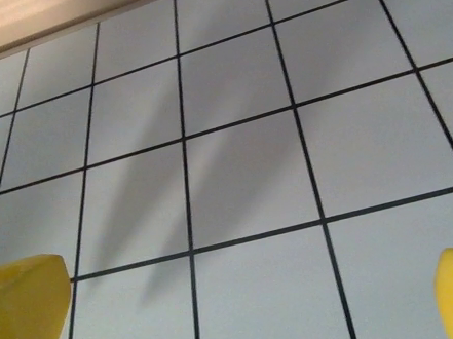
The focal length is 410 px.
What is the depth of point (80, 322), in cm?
30.0
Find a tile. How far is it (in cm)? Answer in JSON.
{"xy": [271, 310], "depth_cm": 26.3}
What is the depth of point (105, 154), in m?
0.375
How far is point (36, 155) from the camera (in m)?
0.403
